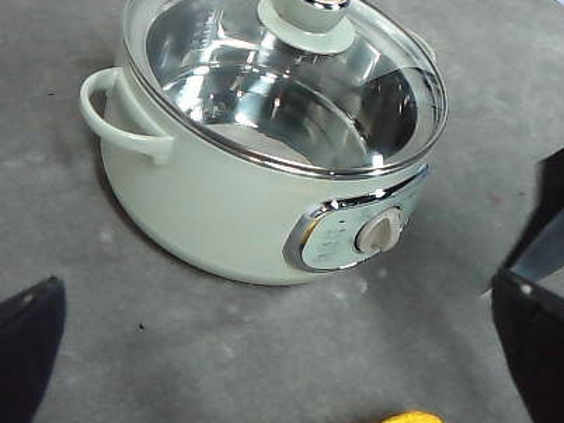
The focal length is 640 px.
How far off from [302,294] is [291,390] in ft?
0.254

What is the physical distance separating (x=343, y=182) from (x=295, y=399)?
0.151 metres

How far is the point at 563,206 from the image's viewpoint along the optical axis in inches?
14.06

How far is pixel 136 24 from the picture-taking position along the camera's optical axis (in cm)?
42.2

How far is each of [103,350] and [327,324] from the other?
161 millimetres

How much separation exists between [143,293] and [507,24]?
690 millimetres

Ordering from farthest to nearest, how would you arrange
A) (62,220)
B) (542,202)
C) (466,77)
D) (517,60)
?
(517,60), (466,77), (62,220), (542,202)

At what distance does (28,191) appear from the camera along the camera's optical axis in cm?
47.7

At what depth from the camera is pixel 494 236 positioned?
596 millimetres

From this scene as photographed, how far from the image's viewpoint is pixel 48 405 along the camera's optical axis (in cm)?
38.5

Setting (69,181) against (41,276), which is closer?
(41,276)

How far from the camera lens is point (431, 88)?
0.491 m

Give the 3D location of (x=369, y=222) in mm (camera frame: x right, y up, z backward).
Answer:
(57, -7, -419)

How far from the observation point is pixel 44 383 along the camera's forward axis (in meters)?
0.123

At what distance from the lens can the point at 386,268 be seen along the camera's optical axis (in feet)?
1.744

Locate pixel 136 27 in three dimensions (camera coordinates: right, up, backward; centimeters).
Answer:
(-9.8, 12.4, -42.1)

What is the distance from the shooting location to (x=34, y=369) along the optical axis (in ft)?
0.386

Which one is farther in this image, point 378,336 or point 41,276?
point 378,336

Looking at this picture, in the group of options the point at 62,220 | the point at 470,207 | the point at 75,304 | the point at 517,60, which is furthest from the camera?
the point at 517,60

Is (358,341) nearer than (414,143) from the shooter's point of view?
No

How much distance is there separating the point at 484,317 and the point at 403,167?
186mm

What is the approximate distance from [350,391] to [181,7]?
0.995ft

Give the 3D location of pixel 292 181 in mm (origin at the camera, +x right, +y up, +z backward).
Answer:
(6, 18, -379)
